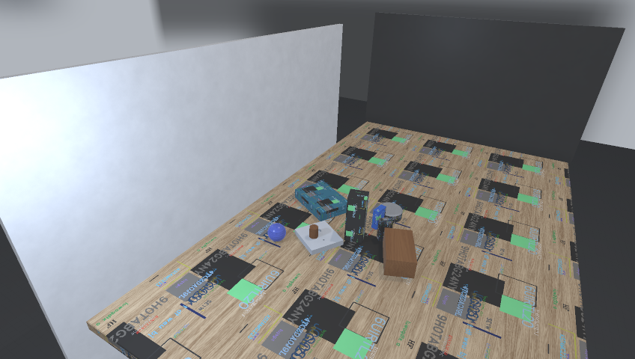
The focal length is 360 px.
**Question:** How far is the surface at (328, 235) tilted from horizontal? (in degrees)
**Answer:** 0 deg

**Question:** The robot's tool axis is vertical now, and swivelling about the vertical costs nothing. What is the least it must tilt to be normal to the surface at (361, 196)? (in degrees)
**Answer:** 2 deg

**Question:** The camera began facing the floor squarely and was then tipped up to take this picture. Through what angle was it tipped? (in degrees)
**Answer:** 61 deg

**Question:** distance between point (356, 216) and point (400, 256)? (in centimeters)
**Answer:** 18 cm

